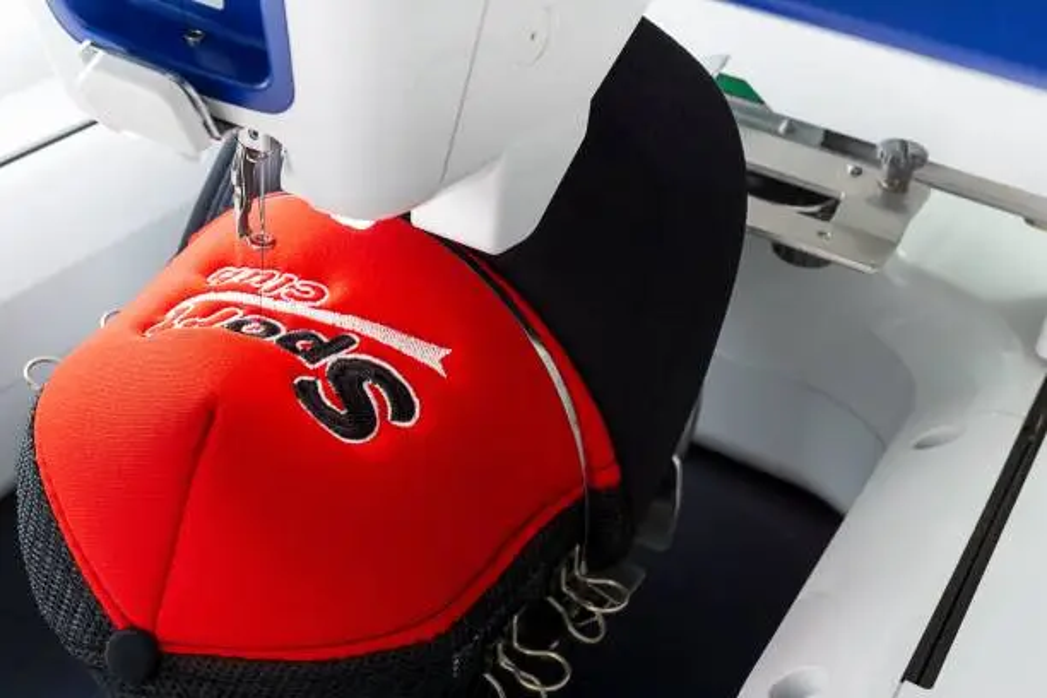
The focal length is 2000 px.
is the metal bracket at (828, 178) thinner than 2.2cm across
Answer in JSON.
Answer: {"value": false}
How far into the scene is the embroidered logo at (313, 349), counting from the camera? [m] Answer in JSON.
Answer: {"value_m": 0.535}
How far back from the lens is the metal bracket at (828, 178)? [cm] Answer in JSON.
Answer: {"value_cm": 75.4}
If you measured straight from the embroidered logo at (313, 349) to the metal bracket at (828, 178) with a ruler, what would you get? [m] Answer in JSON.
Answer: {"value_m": 0.285}
